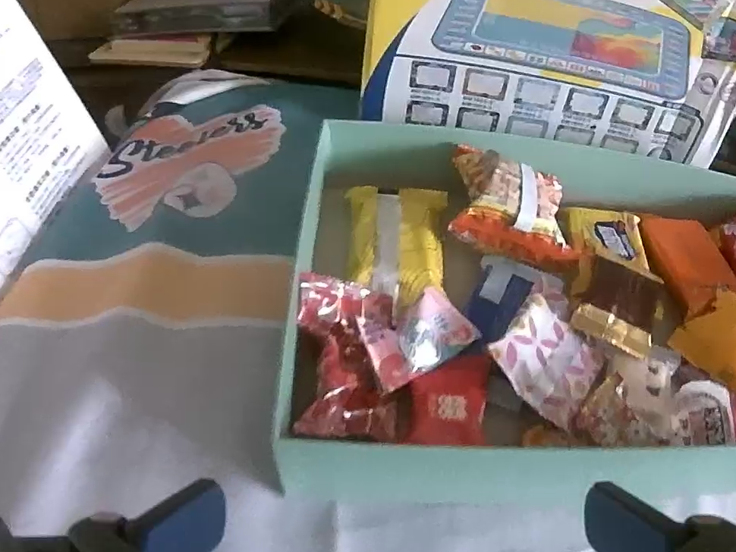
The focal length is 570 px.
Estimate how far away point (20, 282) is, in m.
0.326
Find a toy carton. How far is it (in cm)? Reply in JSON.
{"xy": [571, 37], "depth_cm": 35.7}
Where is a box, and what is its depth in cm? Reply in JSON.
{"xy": [548, 465], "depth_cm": 23.0}
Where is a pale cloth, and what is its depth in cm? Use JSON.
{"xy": [108, 439], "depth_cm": 26.3}
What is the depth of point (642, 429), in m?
0.264
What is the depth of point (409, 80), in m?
0.405
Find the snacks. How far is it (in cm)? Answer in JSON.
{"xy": [548, 318], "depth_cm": 31.1}
